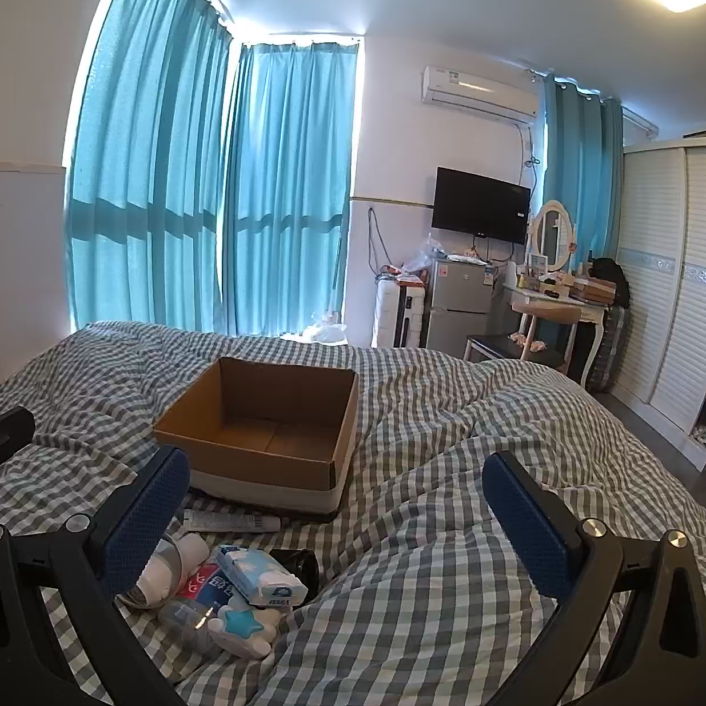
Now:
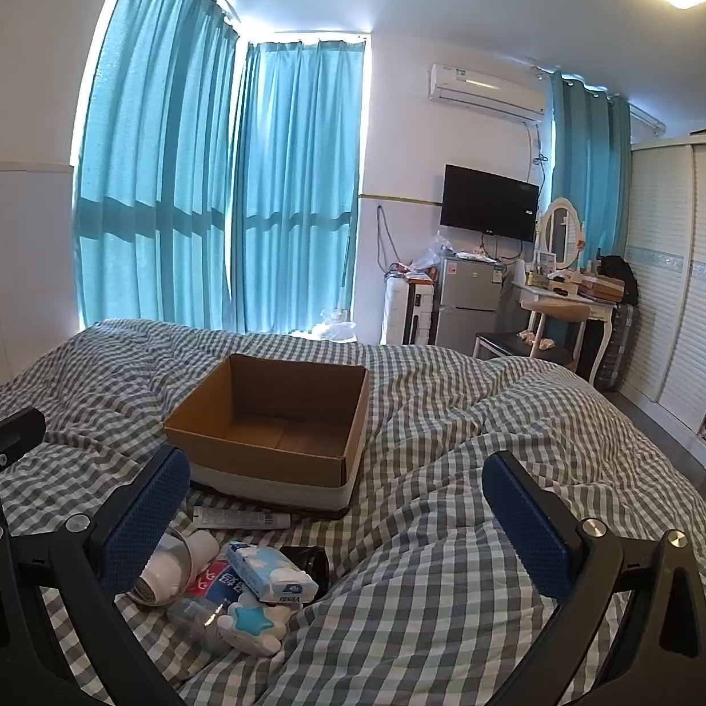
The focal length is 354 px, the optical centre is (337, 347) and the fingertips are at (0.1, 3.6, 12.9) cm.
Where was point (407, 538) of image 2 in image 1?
[397, 541]
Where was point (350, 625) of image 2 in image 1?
[339, 628]
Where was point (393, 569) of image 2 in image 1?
[382, 572]
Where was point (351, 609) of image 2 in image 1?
[340, 612]
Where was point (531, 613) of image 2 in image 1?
[520, 616]
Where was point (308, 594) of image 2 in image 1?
[298, 597]
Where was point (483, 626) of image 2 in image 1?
[472, 630]
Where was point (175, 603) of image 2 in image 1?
[166, 606]
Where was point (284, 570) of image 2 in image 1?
[273, 573]
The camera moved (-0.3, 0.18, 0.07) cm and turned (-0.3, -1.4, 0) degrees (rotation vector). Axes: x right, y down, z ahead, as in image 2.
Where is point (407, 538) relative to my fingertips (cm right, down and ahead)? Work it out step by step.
Same point in image 1: (397, 541)
Lens distortion: too large to triangulate
Estimated depth ~ 29.4 cm
Right of the camera ~ 6.6 cm
Down from the camera ~ 17.9 cm
From the fingertips = (right, down, depth) - fingertips = (6.6, 17.9, 29.4) - (0.1, 3.6, 12.9) = (6.5, 14.3, 16.5) cm
Would the fingertips close on that exact spot? no
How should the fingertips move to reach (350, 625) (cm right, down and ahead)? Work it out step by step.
Same point in image 1: (339, 628)
Lens distortion: too large to triangulate
Estimated depth ~ 18.2 cm
Right of the camera ~ 0.8 cm
Down from the camera ~ 18.5 cm
From the fingertips = (right, down, depth) - fingertips = (0.8, 18.5, 18.2) - (0.1, 3.6, 12.9) = (0.7, 14.9, 5.3) cm
Would the fingertips close on that exact spot? no
